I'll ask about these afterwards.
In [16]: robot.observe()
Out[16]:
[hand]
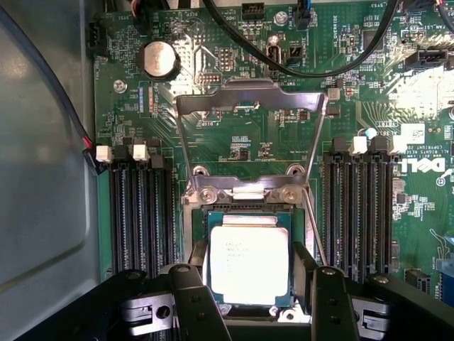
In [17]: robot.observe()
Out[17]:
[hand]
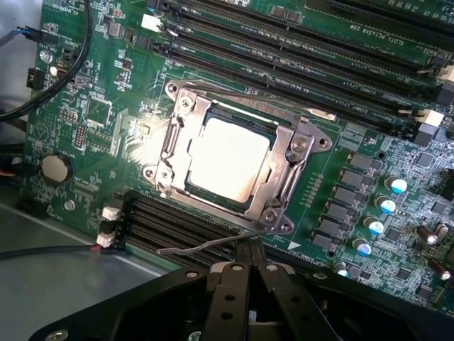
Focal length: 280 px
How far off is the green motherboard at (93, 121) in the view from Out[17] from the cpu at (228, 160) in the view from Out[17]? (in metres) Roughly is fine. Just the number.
0.10
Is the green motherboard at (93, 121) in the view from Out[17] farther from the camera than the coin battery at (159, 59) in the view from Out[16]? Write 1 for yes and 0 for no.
1
